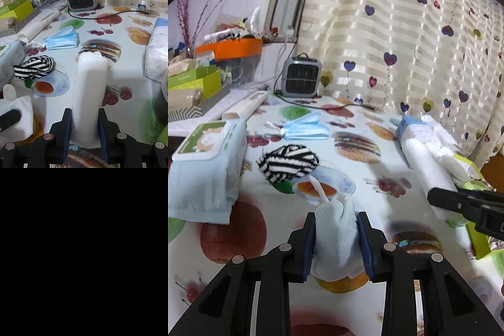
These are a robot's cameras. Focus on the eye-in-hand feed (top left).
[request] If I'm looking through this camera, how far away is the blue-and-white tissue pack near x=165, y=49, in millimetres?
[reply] Around 147 millimetres
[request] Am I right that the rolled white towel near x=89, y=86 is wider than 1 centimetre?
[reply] Yes
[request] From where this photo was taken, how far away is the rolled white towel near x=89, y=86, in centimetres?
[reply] Around 11.7 centimetres
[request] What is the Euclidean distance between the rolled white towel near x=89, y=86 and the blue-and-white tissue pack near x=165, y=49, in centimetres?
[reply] Around 12.4 centimetres
